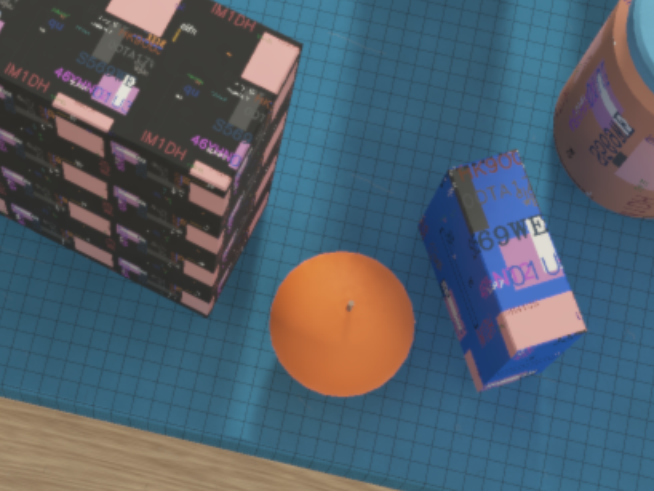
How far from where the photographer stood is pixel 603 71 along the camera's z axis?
72.4 centimetres

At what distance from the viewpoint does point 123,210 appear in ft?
2.222

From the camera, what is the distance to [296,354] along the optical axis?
73.7 cm

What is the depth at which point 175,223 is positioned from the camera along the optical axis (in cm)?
66.0

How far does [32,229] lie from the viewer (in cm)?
78.0

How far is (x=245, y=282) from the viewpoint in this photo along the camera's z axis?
787mm

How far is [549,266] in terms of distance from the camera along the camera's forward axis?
712 mm

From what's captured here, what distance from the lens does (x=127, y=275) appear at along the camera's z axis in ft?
2.549
